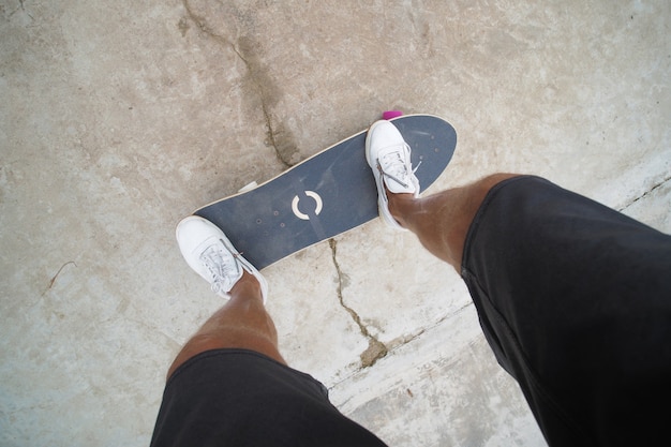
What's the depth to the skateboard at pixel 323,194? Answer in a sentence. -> It's about 46.6 inches away.
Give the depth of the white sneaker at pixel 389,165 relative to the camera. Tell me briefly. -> About 44.4 inches from the camera.
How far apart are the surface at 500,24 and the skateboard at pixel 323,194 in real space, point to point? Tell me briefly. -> Best guess: 26.5 inches.
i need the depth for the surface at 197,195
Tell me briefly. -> Roughly 45.1 inches from the viewpoint.
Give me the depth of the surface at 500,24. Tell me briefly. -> 46.9 inches from the camera.
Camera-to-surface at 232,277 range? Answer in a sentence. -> I'd estimate 42.7 inches.
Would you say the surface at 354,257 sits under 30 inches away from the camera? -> no
